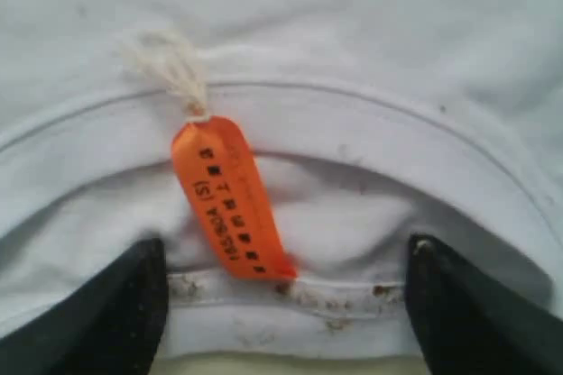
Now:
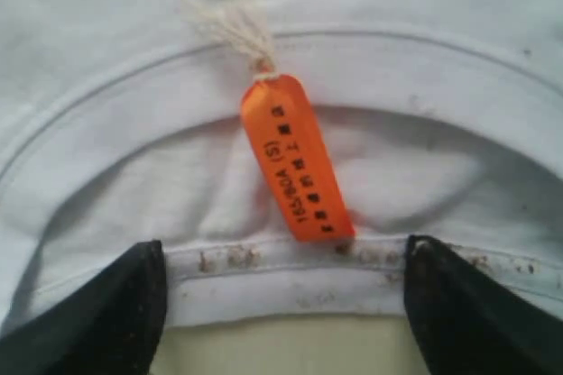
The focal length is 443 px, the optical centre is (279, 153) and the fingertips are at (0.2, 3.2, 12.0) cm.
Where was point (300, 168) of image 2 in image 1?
[231, 207]
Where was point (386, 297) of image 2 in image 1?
[327, 343]
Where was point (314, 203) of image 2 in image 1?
[245, 242]
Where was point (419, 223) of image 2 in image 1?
[353, 267]
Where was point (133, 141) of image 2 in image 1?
[71, 181]
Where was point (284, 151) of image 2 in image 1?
[214, 191]
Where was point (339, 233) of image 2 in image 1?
[274, 274]
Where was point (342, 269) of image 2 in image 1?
[282, 309]
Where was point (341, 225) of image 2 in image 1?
[276, 267]
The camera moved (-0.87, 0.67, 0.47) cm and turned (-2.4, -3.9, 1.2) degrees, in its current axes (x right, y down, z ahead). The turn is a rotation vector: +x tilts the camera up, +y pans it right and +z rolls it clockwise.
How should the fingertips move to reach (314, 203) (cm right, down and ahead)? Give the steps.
Same point in image 1: (245, 242)
Lens distortion: small
Corrected for the turn = (245, 242) rotated by (2.4, 3.9, -1.2) degrees = (277, 223)
Parallax in x = 277 − 314 = -37 px
Pixels from centre = 277 − 279 = -2 px
Depth = (focal length × move right − pixels from centre × move ahead) ÷ parallax = (443 × (-0.87) − (-2) × 0.47) ÷ (-37) = (-385.41 − (-0.94)) ÷ (-37) = -384.47 ÷ (-37) = 10.4 cm
Right of the camera = (x − centre x) × depth ÷ focal length = (314 − 279) × 10.4 ÷ 443 = 0.8 cm
Down from the camera = (y − centre y) × depth ÷ focal length = (203 − 153) × 10.4 ÷ 443 = 1.2 cm
Offset = (right, down, depth) − fingertips = (0.8, 1.2, 10.4) − (0.2, 3.2, 12.0) = (0.6, -2.0, -1.6) cm
Between the fingers? no
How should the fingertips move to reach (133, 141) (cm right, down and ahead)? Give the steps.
Same point in image 1: (71, 181)
Lens distortion: small
Corrected for the turn = (71, 181) rotated by (2.4, 3.9, -1.2) degrees = (107, 166)
Parallax in x = 107 − 133 = -26 px
Pixels from centre = 107 − 279 = -172 px
Depth = (focal length × move right − pixels from centre × move ahead) ÷ parallax = (443 × (-0.87) − (-172) × 0.47) ÷ (-26) = (-385.41 − (-80.84)) ÷ (-26) = -304.57 ÷ (-26) = 11.7 cm
Right of the camera = (x − centre x) × depth ÷ focal length = (133 − 279) × 11.7 ÷ 443 = -3.9 cm
Down from the camera = (y − centre y) × depth ÷ focal length = (141 − 153) × 11.7 ÷ 443 = -0.3 cm
Offset = (right, down, depth) − fingertips = (-3.9, -0.3, 11.7) − (0.2, 3.2, 12.0) = (-4.1, -3.5, -0.3) cm
Between the fingers? no
